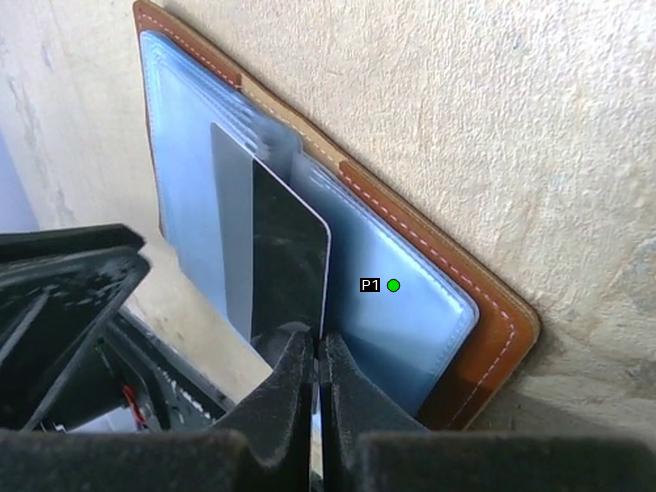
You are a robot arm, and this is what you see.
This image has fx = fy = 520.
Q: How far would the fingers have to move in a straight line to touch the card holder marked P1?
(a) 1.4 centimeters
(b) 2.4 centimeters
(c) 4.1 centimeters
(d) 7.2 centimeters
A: c
